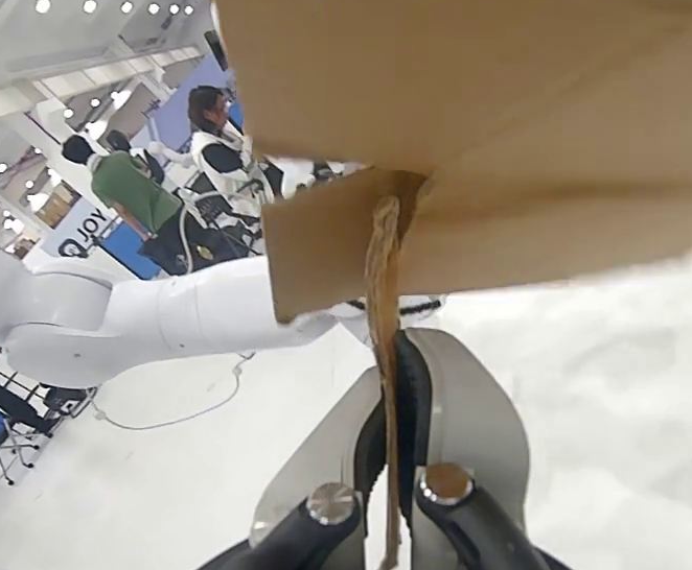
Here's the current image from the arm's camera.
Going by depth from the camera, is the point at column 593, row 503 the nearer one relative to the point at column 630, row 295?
yes
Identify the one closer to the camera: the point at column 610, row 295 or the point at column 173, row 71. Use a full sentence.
Depth-wise, of the point at column 610, row 295 and the point at column 173, row 71, the nearer is the point at column 610, row 295.
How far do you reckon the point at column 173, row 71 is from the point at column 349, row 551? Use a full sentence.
A straight line from the point at column 173, row 71 to the point at column 349, row 551 would be 770.2 centimetres long.
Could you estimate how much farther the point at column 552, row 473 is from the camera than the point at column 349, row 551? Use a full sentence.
The difference in camera distance, the point at column 552, row 473 minus the point at column 349, row 551, is 25.2 centimetres.
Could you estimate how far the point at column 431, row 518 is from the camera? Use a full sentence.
From the lens, the point at column 431, row 518 is about 7.9 centimetres away.
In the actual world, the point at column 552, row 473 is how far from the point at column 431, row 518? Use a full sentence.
The straight-line distance between the point at column 552, row 473 and the point at column 431, row 518 is 30.1 centimetres.
